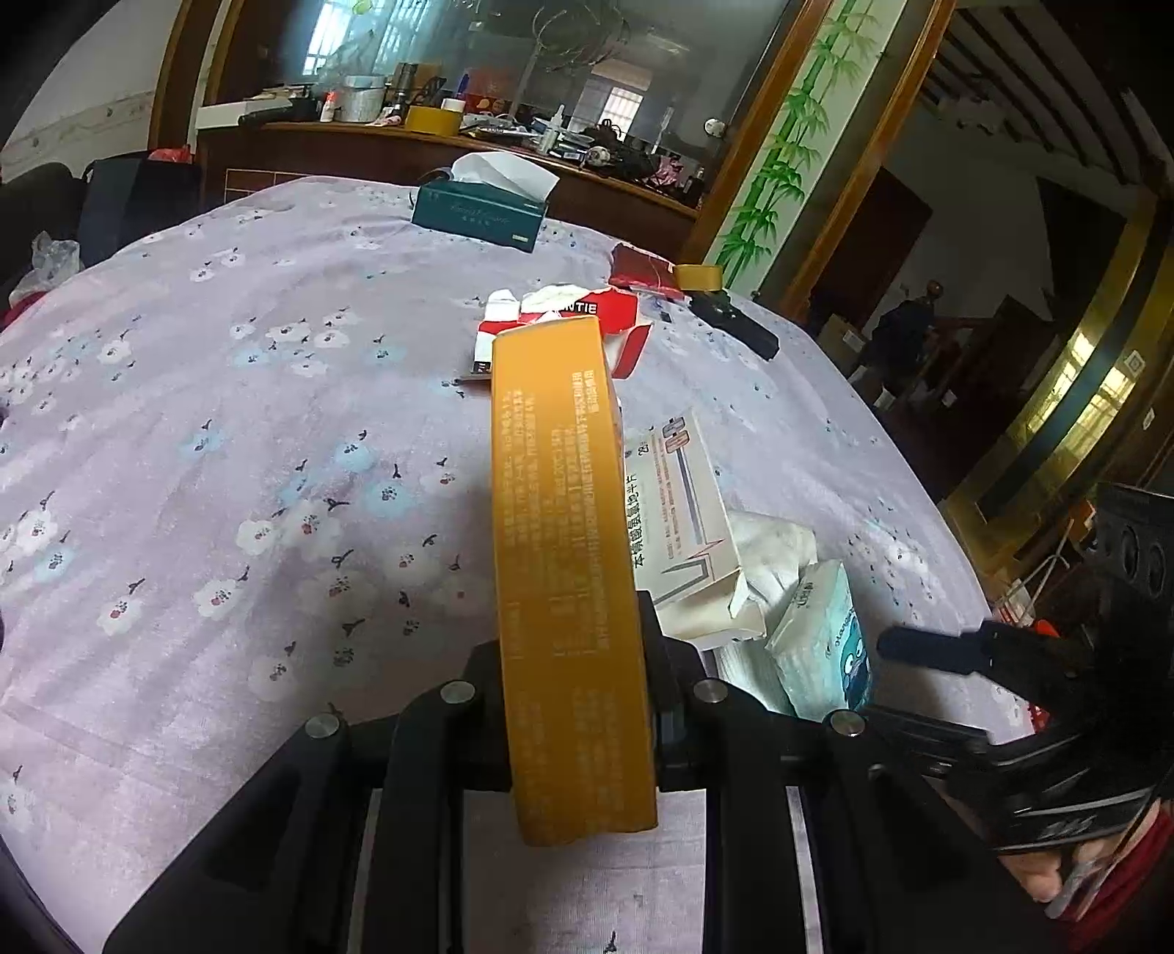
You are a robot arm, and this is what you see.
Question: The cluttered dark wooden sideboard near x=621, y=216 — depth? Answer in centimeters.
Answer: 74.5 cm.

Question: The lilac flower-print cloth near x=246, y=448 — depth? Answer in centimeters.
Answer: 15.9 cm.

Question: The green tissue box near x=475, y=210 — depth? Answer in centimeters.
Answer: 41.3 cm.

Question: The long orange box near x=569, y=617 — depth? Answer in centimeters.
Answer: 6.9 cm.

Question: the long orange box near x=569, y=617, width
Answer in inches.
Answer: 0.9 in.

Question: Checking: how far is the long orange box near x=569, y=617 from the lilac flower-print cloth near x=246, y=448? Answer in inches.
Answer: 7.0 in.

